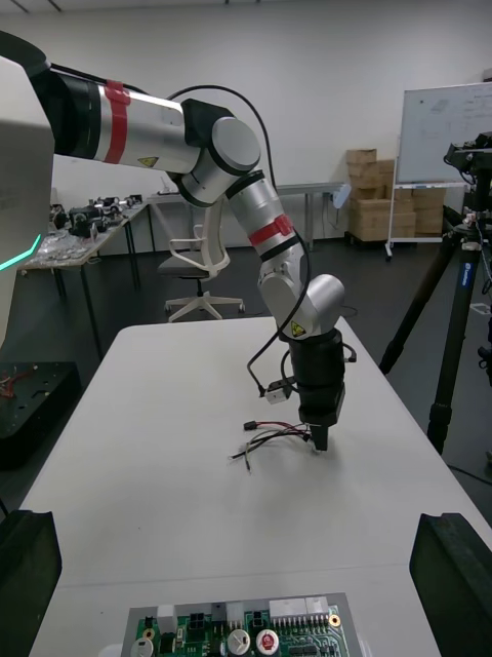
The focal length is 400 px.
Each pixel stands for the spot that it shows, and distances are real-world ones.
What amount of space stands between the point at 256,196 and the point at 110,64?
497.3 centimetres

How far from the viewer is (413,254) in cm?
462.3

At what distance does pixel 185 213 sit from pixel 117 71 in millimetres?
1700

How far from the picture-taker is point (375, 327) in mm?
2948

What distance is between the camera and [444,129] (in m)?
3.983

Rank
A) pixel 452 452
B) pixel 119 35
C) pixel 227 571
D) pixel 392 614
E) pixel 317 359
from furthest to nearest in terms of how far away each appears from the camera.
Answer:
pixel 119 35 → pixel 452 452 → pixel 317 359 → pixel 227 571 → pixel 392 614

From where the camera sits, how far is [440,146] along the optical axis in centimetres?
404.3

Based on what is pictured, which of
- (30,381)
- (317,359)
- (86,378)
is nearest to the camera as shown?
(317,359)

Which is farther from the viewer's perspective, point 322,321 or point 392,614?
point 322,321

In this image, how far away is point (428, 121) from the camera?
12.994 ft

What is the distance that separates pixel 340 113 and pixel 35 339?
4.136 metres

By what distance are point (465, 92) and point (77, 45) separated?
13.434 feet

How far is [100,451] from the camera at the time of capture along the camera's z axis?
777 mm

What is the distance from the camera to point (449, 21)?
4.398m

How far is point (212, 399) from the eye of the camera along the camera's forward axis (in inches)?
36.18

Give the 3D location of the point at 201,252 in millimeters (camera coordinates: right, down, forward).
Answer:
(-280, -557, 2902)

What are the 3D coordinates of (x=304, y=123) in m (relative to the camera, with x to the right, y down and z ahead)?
(0.761, -2.425, 4.720)

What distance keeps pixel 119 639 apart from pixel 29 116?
1.813 feet

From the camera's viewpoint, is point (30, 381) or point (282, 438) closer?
point (282, 438)

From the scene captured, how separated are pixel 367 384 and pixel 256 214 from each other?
0.519 m

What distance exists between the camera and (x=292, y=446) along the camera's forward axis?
762mm

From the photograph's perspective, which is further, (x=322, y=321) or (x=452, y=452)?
(x=452, y=452)

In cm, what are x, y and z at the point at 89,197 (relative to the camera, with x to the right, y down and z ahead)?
(-185.8, -162.8, 494.9)
